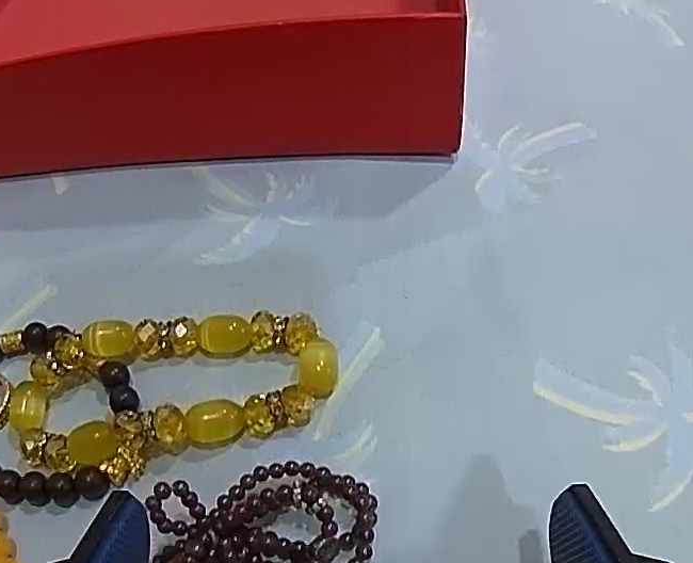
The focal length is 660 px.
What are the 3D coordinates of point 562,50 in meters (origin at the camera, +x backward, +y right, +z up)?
(-0.237, 0.083, 0.091)

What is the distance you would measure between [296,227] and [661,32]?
0.180 meters

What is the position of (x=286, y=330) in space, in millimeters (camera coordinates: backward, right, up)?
(-168, -15, -12)

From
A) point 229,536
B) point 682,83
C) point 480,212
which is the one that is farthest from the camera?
point 682,83

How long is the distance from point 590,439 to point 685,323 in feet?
0.150

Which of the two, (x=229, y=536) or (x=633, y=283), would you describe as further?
(x=633, y=283)

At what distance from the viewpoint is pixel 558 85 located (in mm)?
224

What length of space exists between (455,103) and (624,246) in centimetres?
6.4

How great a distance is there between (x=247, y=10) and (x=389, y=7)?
0.203 ft

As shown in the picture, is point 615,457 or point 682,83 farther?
point 682,83

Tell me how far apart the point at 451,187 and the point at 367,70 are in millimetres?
44

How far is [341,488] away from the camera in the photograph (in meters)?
0.143

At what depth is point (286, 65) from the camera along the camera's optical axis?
17.8 centimetres

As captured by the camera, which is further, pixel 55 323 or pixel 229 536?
pixel 55 323

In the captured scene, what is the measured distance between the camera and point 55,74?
181 millimetres

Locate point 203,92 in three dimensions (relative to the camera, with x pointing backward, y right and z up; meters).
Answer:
(-0.188, -0.042, 0.056)

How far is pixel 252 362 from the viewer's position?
16.9cm

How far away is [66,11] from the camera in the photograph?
0.297 m

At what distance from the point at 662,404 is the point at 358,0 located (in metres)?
0.205

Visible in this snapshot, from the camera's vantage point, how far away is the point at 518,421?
0.152m

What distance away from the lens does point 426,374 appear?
0.162m

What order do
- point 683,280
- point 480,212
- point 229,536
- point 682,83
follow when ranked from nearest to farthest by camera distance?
point 229,536
point 683,280
point 480,212
point 682,83

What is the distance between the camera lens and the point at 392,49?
17.2 cm
